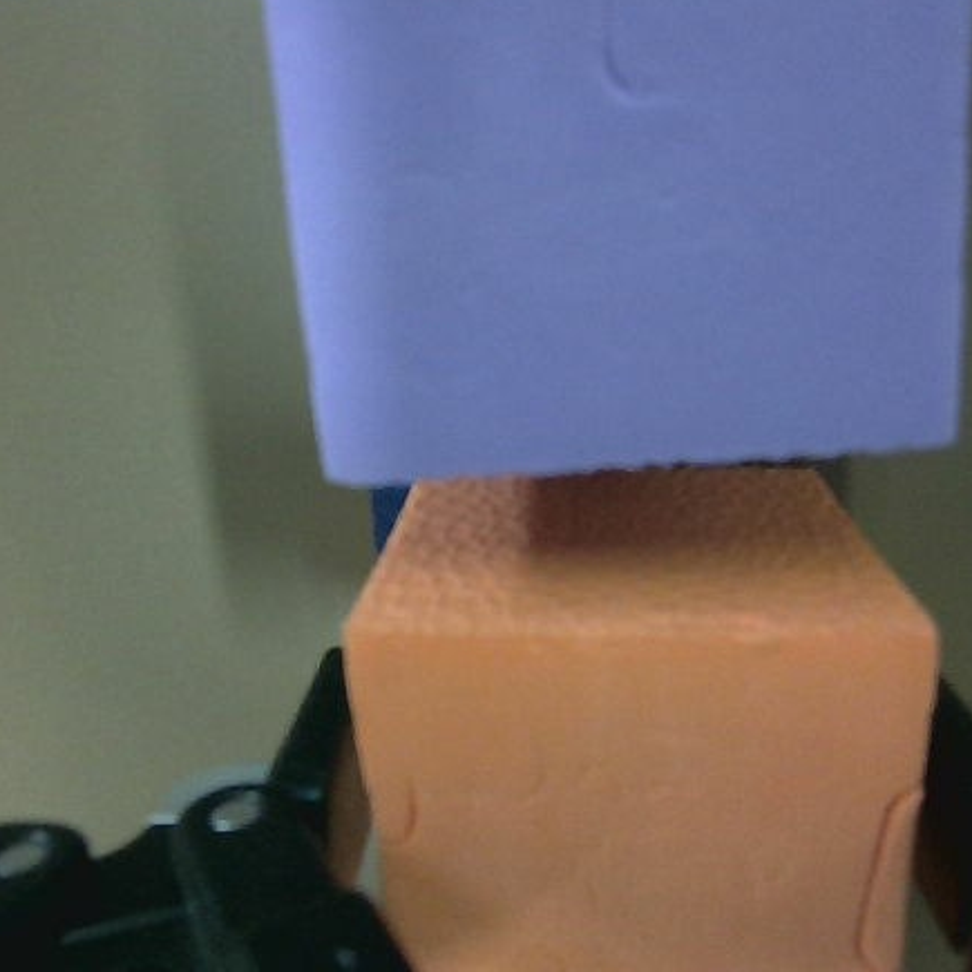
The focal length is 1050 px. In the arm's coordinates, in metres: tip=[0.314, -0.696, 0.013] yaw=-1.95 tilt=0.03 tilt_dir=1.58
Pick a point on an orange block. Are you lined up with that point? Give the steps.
Orange block: at (642, 749)
Spot straight below the gripper: (623, 685)
Gap right in the image: about 0.001 m
Gap up in the image: about 0.017 m (measured in the arm's xy plane; from this camera angle, the point appears below the landing spot)
Image right, in the arm's axes = (cos(yaw), sin(yaw)) = (cos(-1.95), sin(-1.95)) = (-0.370, -0.929)
Image up, in the arm's axes = (-sin(yaw), cos(yaw)) = (0.929, -0.370)
Move = gap right * image right + gap up * image up = 0.001 * (-0.370, -0.929) + 0.017 * (0.929, -0.370) = (0.015, -0.007) m
Target = tip + move = (0.314, -0.696) + (0.015, -0.007) = (0.329, -0.703) m
Distance to move = sqrt(0.015^2 + (-0.007)^2) = 0.017 m
Lined up (within 0.02 m)? 0.017 < 0.02, so yes
